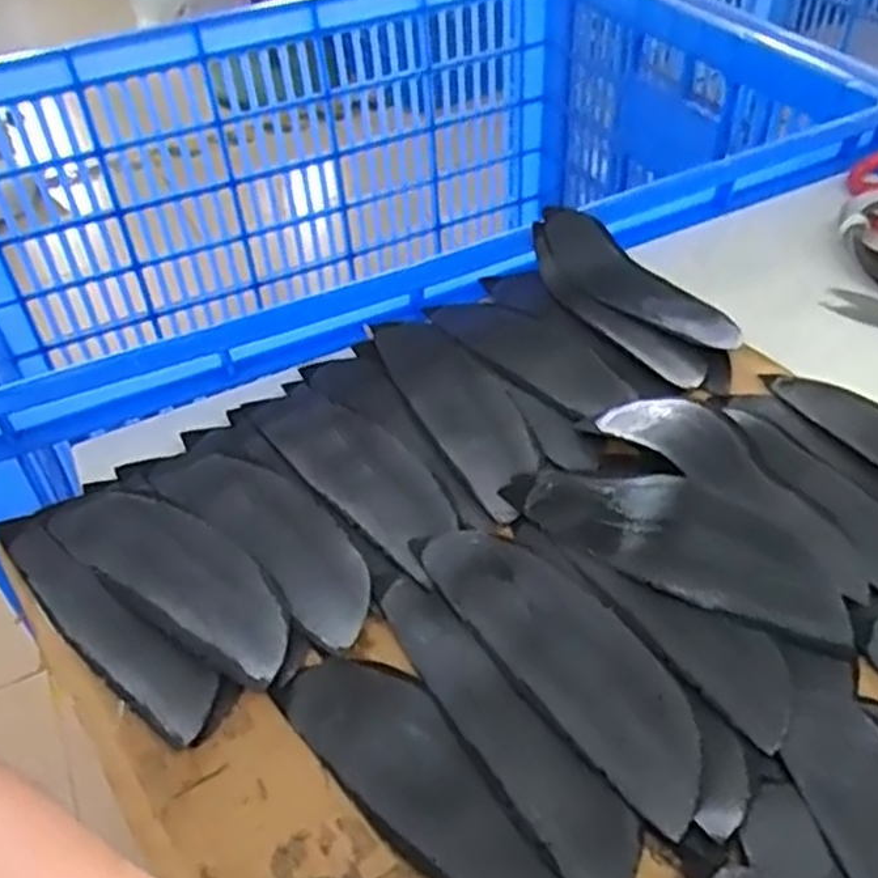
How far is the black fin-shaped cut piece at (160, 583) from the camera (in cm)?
37.3
